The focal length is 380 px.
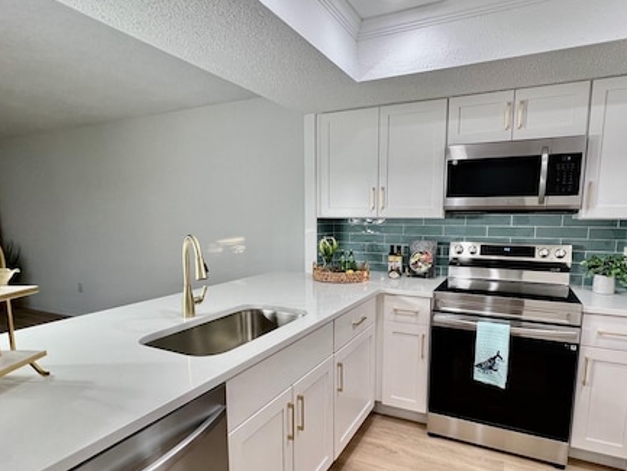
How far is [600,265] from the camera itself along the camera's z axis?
2084 mm

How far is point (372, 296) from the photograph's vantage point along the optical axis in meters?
2.17

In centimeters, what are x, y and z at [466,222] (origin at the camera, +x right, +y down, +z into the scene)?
(109, -8, 259)

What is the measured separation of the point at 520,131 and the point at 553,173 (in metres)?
0.31

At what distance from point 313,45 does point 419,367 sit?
72.0 inches

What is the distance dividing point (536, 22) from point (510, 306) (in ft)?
4.45

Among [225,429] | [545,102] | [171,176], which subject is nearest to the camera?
[225,429]

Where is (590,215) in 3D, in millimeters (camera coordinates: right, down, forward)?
(1555, -108, 2014)

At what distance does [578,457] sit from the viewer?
1901 mm

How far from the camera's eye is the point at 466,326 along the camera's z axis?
2.02m

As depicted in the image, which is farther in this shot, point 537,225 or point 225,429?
point 537,225

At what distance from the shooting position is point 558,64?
182 cm

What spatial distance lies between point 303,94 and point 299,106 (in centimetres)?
26

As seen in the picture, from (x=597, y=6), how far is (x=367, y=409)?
7.63 feet

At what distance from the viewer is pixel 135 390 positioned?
3.17 ft

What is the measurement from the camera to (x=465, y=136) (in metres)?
2.31

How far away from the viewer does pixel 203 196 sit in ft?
12.7

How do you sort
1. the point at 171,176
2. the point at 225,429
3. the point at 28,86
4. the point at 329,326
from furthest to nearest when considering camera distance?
the point at 171,176, the point at 28,86, the point at 329,326, the point at 225,429

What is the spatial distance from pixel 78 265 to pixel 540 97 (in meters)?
5.28

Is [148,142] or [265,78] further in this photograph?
[148,142]

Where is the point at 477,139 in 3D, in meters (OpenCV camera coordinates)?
(1.00, -0.57, 2.27)

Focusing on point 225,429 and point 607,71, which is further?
point 607,71

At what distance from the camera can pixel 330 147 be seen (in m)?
2.78
